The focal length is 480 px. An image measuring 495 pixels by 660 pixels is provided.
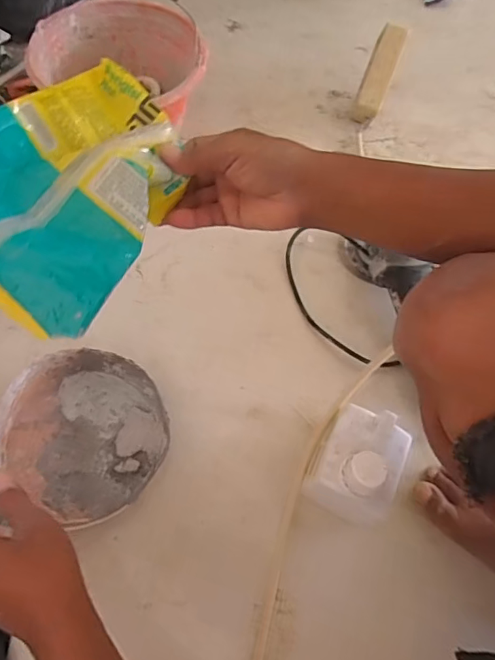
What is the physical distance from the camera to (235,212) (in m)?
0.405

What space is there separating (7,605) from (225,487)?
10.74 inches

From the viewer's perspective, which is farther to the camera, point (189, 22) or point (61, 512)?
point (189, 22)

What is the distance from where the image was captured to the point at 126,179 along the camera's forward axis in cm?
33.3

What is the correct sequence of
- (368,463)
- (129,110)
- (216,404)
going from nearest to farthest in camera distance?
(129,110) < (368,463) < (216,404)

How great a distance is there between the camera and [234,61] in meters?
0.920

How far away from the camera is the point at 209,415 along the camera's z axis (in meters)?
0.606

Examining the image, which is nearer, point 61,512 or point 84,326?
point 84,326

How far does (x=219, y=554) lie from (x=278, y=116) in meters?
0.724

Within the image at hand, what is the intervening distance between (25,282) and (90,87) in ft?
0.559

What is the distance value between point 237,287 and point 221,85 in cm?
44.3

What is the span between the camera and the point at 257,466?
58.9 centimetres

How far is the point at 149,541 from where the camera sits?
1.784ft

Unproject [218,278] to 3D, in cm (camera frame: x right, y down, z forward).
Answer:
(-4.3, -7.6, 69.4)

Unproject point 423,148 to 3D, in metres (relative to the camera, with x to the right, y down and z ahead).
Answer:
(0.322, -0.334, 0.877)

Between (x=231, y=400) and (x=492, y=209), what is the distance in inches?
15.05

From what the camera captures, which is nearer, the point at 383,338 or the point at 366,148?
the point at 383,338

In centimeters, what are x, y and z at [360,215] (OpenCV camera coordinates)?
(8.3, -8.6, 35.8)

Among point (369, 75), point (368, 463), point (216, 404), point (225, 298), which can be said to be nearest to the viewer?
point (368, 463)

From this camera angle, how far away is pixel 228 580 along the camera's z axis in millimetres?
552

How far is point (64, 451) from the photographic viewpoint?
1.809ft

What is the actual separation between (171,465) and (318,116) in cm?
67.8

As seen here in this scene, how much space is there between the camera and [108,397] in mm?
585
